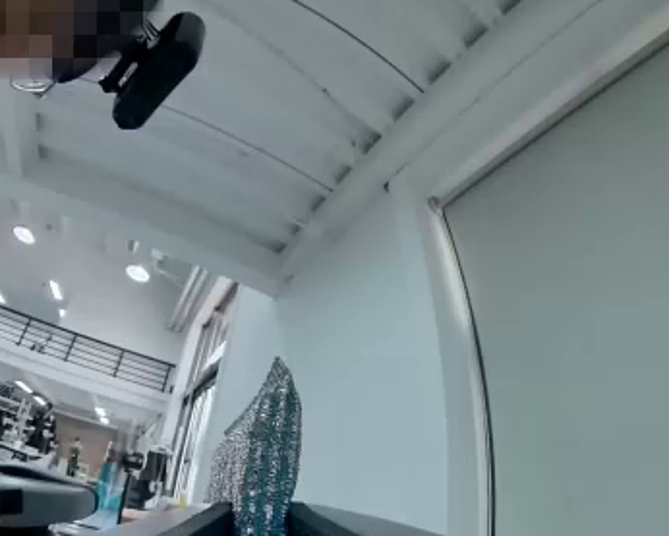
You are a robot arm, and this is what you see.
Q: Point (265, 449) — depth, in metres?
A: Around 0.086m.
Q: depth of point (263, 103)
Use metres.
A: Close to 1.471m.
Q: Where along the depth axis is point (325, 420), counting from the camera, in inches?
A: It's 43.9in away.
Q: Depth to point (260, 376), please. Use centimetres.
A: Somewhere near 183.0cm.
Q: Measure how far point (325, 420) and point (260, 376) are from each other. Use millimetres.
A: Around 861mm, point to point.
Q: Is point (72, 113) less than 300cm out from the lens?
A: yes
